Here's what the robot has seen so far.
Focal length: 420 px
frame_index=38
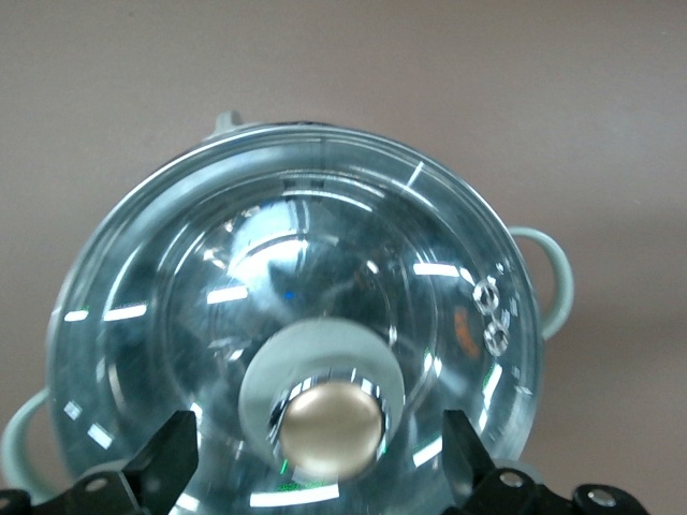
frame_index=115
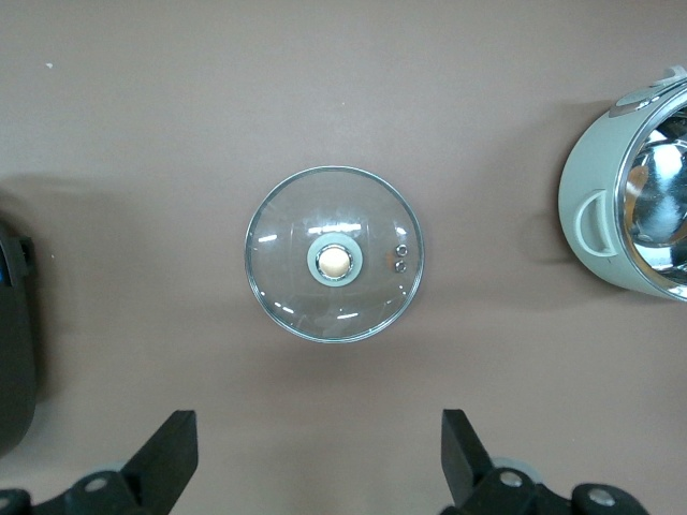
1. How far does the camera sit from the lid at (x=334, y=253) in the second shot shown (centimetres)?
Approximately 52.0 centimeters.
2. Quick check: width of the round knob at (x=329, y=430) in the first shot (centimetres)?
It's about 4.0 centimeters across.
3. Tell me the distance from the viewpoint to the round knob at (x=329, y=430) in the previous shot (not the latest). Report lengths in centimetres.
15.5 centimeters or so.
